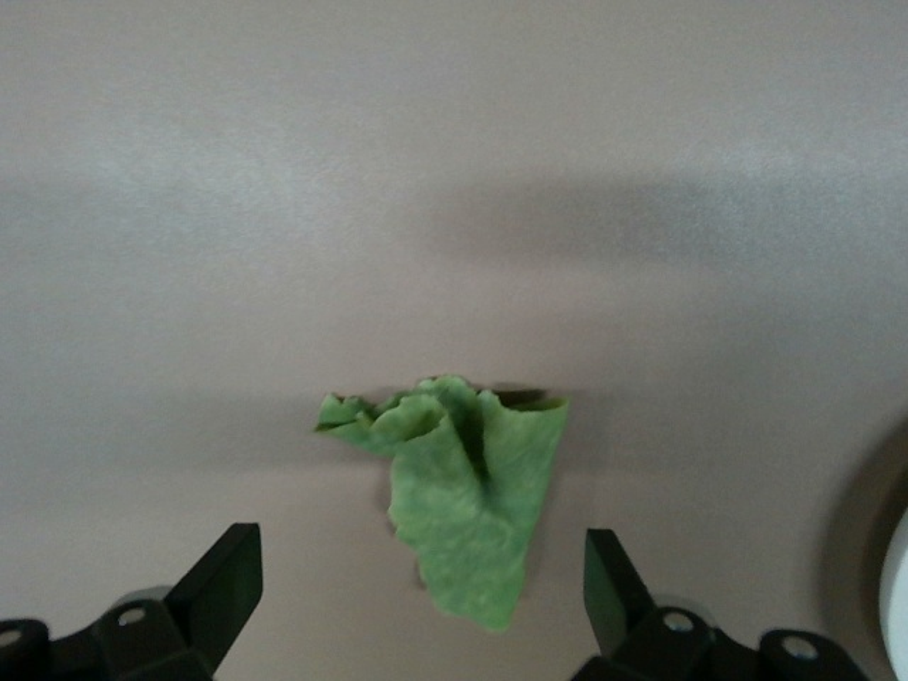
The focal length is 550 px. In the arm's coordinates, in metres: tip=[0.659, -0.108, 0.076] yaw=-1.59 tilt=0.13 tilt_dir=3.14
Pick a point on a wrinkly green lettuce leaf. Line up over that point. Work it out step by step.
Wrinkly green lettuce leaf: at (471, 457)
Spot straight below the gripper: (432, 465)
Gap right in the picture ≈ 0.017 m
Gap up in the picture ≈ 0.000 m
Picture right, in the arm's axes = (cos(yaw), sin(yaw)) = (cos(-1.59), sin(-1.59)) = (-0.019, -1.000)
Picture up, in the arm's axes = (-sin(yaw), cos(yaw)) = (1.000, -0.019)
Move = gap right · picture right + gap up · picture up = 0.017 · (-0.019, -1.000) + 0.000 · (1.000, -0.019) = (0.000, -0.017) m
Target = tip + move = (0.659, -0.108) + (0.000, -0.017) = (0.659, -0.125) m
Distance to move = √(0.000² + (-0.017)²) = 0.017 m
Lined up to begin with (within 0.02 m)? 0.017 < 0.02, so yes
